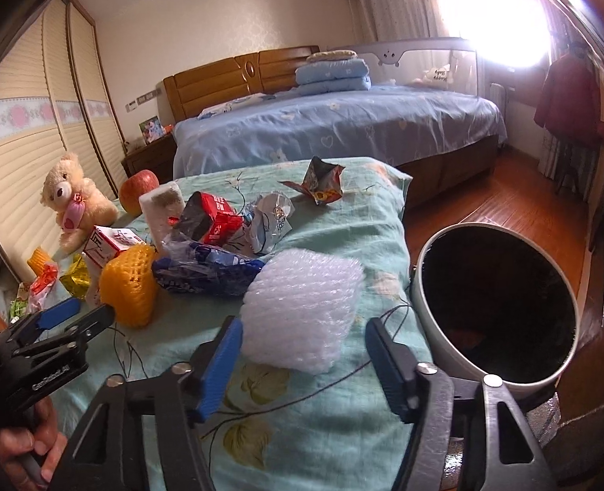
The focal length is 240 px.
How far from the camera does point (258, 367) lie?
0.463 ft

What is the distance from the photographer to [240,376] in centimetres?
13.7

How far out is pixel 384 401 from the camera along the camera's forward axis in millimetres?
111

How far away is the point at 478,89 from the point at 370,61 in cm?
109.2

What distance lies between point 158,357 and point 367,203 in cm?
25.3

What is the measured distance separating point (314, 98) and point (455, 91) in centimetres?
104.3

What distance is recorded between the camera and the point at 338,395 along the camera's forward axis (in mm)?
116

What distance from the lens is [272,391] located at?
12.5 cm

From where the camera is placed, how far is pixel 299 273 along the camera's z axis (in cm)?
13.6

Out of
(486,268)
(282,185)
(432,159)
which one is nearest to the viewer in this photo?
(486,268)

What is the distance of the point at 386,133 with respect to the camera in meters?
0.676

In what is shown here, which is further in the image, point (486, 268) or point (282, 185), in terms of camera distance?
point (282, 185)

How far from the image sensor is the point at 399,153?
0.737 metres

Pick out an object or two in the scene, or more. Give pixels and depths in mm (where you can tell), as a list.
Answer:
- torn packet [320,180]: 272 mm
- white bin [431,326]: 155 mm
- white foam net [301,303]
- blue bed [336,125]: 608 mm

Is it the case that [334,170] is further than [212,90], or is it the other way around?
[212,90]

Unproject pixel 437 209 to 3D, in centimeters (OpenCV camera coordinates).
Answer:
(64.9, -18.0, 103.1)

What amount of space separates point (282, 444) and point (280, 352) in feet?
0.176

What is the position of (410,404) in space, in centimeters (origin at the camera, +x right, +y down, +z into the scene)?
(3.4, 4.9, 5.8)
